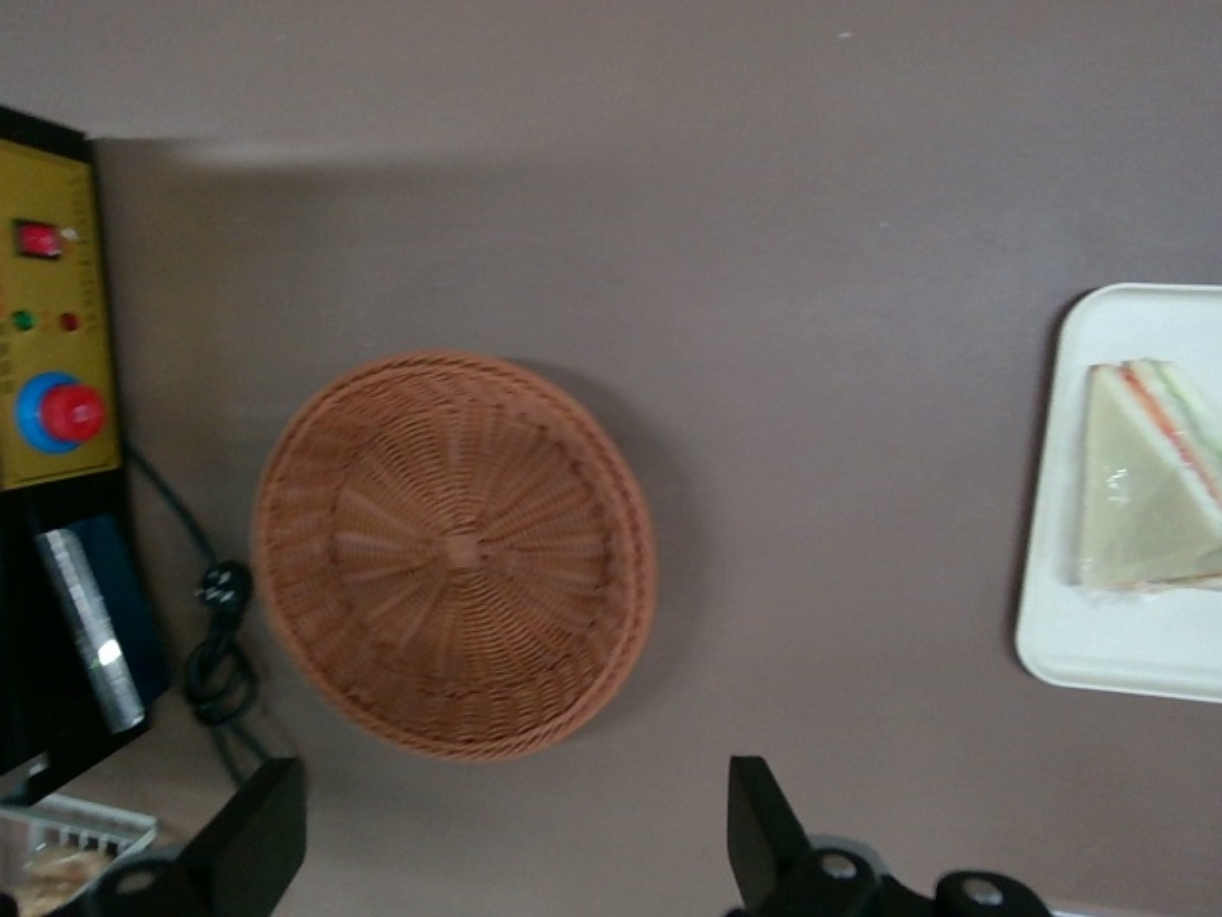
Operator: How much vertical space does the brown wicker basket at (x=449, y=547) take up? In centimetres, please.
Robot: 5.4 cm
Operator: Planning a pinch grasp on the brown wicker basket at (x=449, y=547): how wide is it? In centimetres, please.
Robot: 29.1 cm
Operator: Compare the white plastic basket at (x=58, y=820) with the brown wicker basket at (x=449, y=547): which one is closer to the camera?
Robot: the brown wicker basket
